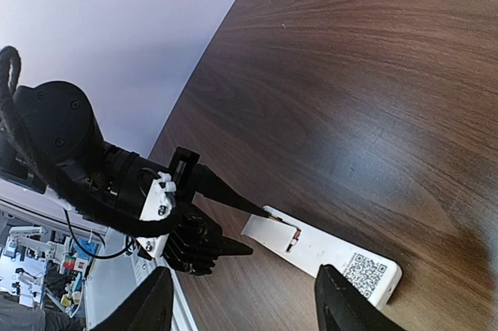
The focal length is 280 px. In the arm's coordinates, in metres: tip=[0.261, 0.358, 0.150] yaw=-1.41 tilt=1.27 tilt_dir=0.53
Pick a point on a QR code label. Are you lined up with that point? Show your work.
QR code label: pixel (364, 273)
Spot straight below the gripper: (377, 284)
Gap right in the image ≈ -0.008 m
Gap up in the image ≈ 0.010 m
Image right, in the arm's axes = (cos(yaw), sin(yaw)) = (cos(-1.41), sin(-1.41)) = (0.160, -0.987)
Image up, in the arm's axes = (-sin(yaw), cos(yaw)) = (0.987, 0.160)
Move = gap right · image right + gap up · image up = -0.008 · (0.160, -0.987) + 0.010 · (0.987, 0.160) = (0.009, 0.009) m
Goal = tip + move = (0.261, 0.358) + (0.009, 0.009) = (0.270, 0.367) m
Length of the move = √(0.009² + 0.009²) = 0.013 m
Lined up (within 0.02 m)? 0.013 < 0.02, so yes
